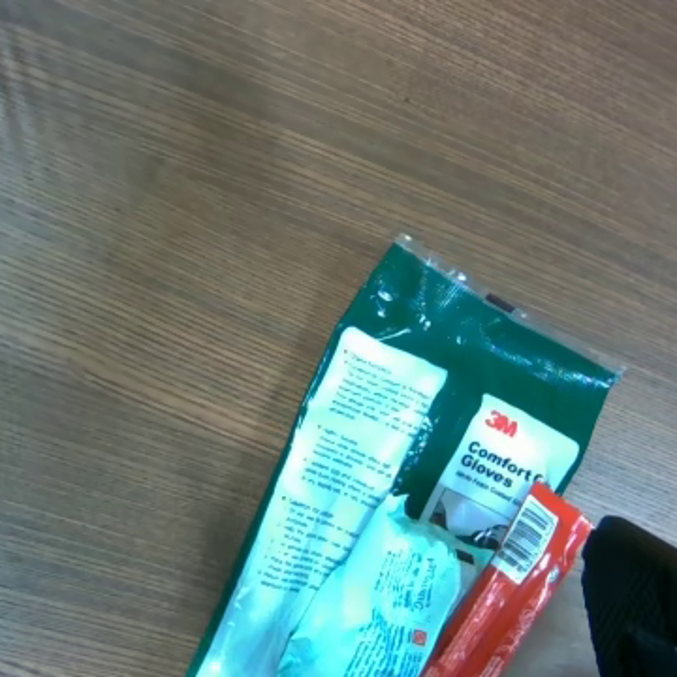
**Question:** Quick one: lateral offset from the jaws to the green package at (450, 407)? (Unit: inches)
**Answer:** right by 3.2

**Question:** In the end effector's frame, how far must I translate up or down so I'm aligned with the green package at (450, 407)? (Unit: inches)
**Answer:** down by 2.9

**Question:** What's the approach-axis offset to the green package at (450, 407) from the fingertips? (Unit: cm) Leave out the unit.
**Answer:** 16.0

